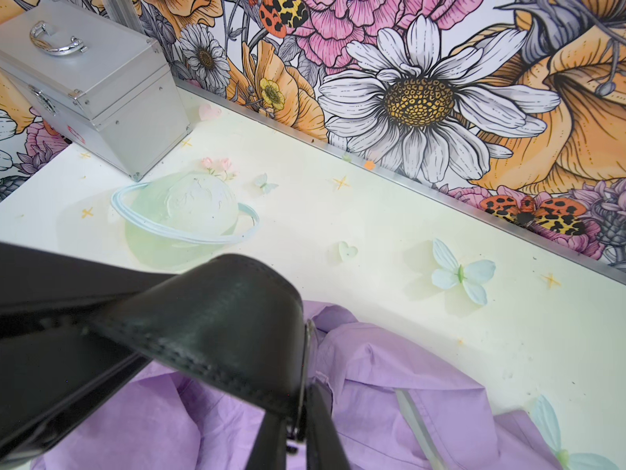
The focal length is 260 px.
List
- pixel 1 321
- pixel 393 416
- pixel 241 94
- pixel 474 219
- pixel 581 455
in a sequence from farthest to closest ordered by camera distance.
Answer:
pixel 241 94
pixel 474 219
pixel 581 455
pixel 393 416
pixel 1 321

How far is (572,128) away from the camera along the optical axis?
1.233 ft

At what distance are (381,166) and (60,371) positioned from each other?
56.4 cm

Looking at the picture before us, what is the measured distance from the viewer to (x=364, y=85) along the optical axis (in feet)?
1.489

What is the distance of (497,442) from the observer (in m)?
0.321

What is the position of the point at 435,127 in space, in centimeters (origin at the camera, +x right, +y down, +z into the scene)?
(19.9, -16.4, 45.5)

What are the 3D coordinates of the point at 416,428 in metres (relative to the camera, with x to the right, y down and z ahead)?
(0.120, 0.210, 0.307)

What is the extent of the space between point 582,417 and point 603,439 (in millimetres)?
28

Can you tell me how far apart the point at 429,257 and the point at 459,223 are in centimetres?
9.5

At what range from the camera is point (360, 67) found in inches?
17.16

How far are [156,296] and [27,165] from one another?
0.702 meters

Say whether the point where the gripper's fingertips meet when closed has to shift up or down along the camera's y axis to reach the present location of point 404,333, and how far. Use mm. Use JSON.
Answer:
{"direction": "down", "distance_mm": 86}

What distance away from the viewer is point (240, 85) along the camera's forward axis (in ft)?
1.879

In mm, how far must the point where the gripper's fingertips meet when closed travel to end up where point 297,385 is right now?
13

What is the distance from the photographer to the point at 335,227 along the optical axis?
47.4cm

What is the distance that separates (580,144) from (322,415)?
49.8 cm

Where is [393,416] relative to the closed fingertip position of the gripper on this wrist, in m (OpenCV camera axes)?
(0.099, 0.142, 0.211)

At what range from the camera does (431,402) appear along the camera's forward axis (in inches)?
12.60

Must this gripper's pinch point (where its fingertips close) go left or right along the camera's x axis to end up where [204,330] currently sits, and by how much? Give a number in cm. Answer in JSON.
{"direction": "left", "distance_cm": 2.6}

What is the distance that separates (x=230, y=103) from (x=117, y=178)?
287 mm

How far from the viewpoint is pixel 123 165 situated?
1.445 feet

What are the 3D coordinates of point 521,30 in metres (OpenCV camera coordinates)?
(0.237, -0.217, 0.328)

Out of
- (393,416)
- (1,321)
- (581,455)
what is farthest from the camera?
(581,455)

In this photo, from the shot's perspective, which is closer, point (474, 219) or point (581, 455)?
point (581, 455)

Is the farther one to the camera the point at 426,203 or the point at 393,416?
the point at 426,203

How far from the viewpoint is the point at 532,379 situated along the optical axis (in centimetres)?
38.9

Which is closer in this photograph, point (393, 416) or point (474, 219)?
point (393, 416)
